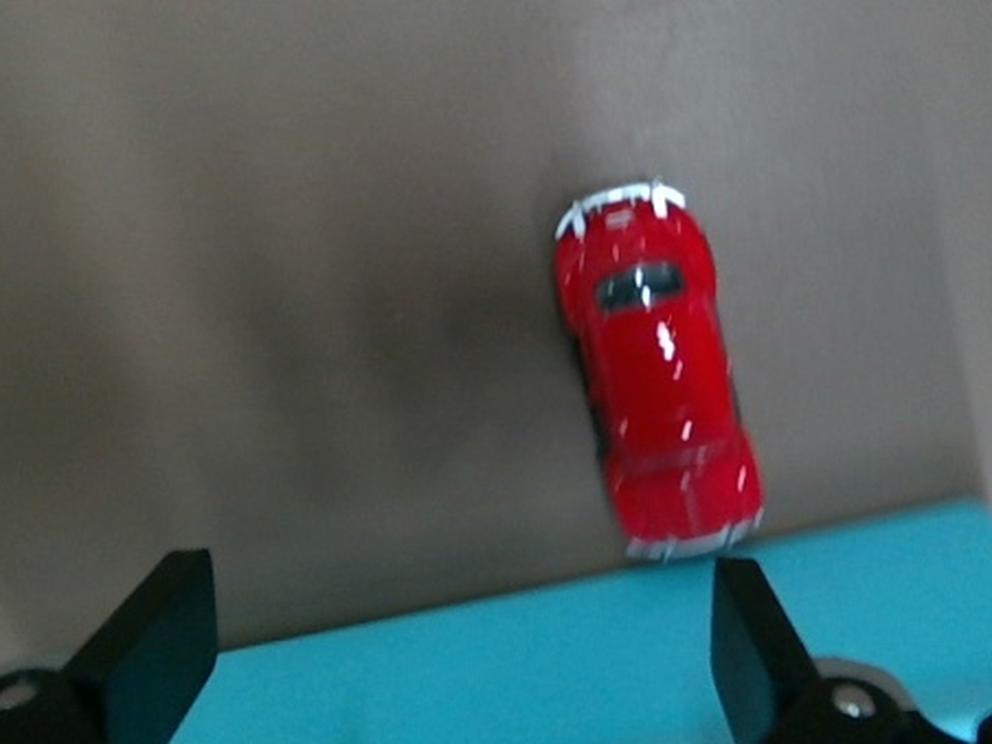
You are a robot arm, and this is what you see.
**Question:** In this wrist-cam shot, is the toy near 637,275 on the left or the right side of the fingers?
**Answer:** right

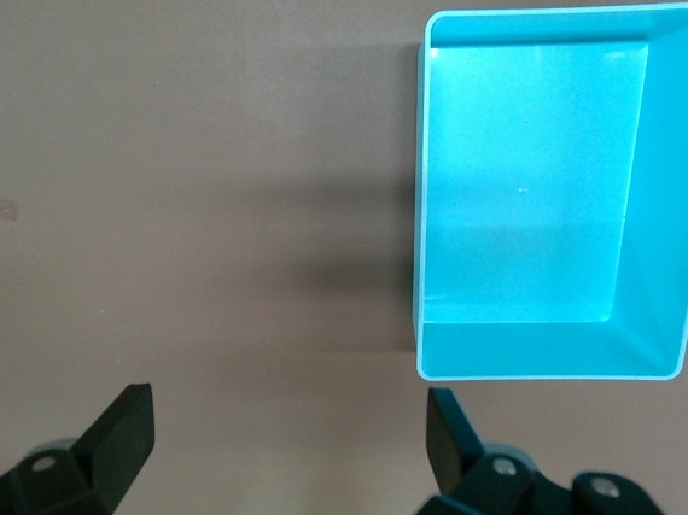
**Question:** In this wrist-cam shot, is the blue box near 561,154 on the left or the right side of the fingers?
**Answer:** right

